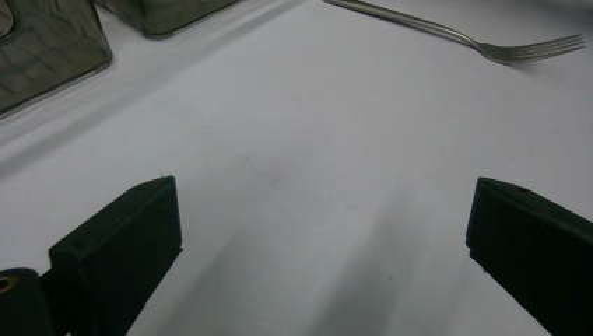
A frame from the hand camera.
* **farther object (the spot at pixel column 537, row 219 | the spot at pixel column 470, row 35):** the spot at pixel column 470, row 35
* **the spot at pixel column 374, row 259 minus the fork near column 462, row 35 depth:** -4.5 inches
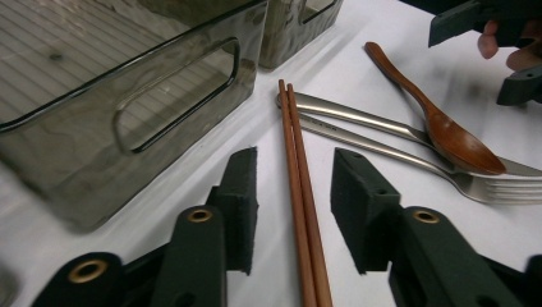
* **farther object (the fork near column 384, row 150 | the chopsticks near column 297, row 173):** the fork
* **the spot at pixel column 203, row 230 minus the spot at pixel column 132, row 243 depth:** -2.9 inches
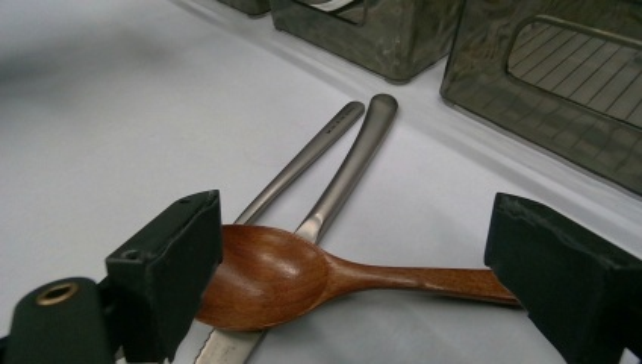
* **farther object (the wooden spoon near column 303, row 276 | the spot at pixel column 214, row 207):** the wooden spoon near column 303, row 276
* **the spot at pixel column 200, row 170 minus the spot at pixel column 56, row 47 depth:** -4.9 inches
